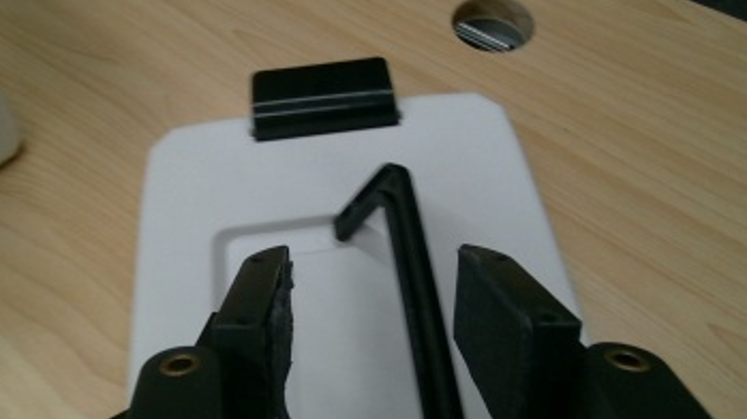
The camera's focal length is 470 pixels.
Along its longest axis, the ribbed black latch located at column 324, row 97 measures 6.5 cm.
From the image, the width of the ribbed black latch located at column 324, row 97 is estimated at 3.4 cm.
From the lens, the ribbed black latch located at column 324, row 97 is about 21.4 cm away.
